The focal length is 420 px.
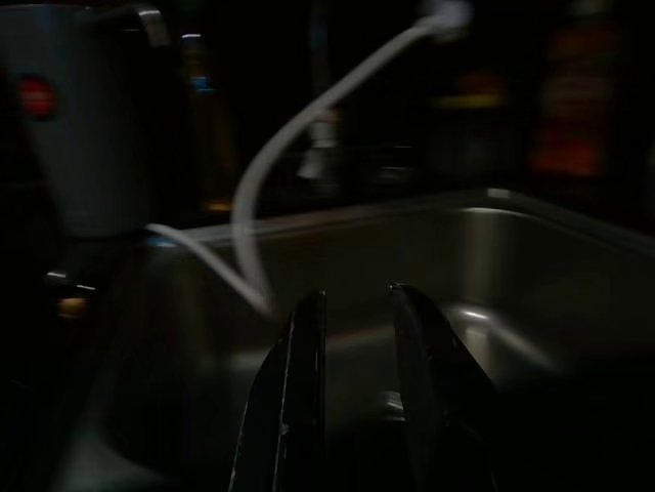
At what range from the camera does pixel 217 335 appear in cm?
54.3

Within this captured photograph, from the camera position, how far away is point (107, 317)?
13.59 inches

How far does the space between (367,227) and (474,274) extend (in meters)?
0.179

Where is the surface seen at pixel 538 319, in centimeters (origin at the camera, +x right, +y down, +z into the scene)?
(27.5, 10.7, 54.7)

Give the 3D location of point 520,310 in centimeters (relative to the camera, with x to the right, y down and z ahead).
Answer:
(26.2, 9.9, 57.2)

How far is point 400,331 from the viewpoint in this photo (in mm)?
100

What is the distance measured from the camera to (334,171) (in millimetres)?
607

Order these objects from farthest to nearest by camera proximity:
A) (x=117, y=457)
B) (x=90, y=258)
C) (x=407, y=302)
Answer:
(x=90, y=258), (x=117, y=457), (x=407, y=302)

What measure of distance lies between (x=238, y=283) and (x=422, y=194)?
11.70 inches

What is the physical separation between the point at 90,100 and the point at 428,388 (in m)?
0.486

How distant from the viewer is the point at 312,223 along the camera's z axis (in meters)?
0.571

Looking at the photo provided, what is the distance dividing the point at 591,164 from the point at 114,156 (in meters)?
0.621

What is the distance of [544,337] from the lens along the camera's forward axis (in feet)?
1.778

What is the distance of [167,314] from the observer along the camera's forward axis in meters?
0.478

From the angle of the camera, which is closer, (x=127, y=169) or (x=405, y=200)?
(x=127, y=169)

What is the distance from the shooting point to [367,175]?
0.649 m

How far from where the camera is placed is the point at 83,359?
28.4 cm

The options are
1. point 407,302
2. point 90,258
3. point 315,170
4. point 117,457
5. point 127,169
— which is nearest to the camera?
point 407,302

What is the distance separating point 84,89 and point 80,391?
31.8cm

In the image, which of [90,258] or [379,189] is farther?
[379,189]

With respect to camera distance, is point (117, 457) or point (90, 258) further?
point (90, 258)

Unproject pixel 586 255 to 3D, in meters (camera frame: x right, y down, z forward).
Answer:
(0.297, 0.021, 0.480)
